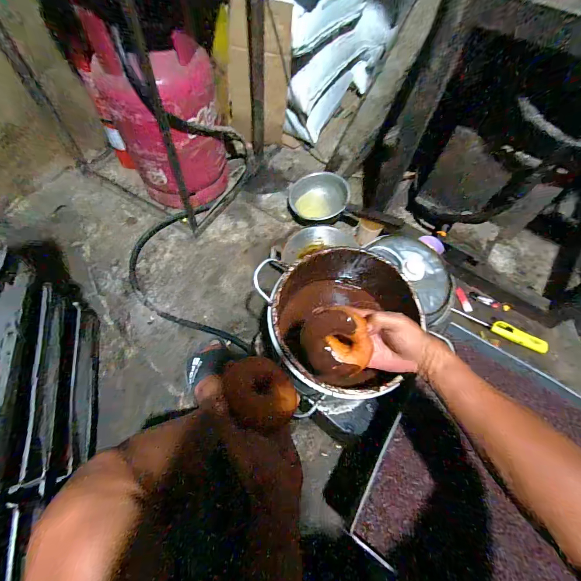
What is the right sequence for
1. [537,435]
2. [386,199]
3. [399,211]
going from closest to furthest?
[537,435] → [386,199] → [399,211]

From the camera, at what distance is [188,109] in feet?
2.557

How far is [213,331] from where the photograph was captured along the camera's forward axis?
0.864 metres

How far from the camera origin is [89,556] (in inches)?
9.77

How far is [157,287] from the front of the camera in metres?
0.898

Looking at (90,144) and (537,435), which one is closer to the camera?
(537,435)

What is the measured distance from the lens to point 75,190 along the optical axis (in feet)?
3.375

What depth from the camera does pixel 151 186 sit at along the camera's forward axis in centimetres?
101.2

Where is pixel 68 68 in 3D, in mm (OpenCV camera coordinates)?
(-674, -672, 901)

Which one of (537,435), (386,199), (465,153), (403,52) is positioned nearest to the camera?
(537,435)

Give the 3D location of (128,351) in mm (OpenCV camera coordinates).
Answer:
(-425, 158, 809)

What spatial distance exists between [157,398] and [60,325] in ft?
0.962

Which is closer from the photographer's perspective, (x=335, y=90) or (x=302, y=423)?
(x=302, y=423)

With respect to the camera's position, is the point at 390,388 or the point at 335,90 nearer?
the point at 390,388

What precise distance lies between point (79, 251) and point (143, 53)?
1.905 ft

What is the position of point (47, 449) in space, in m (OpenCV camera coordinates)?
(-0.408, 0.266, 0.518)

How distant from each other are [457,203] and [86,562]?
1.113 m

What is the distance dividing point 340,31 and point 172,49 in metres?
0.723

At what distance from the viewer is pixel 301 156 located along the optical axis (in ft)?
3.947

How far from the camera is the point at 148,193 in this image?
1.032 meters

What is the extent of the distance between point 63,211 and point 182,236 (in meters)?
0.404

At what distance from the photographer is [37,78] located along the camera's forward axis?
84.7 cm

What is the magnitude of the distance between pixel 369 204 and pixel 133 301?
2.630 feet
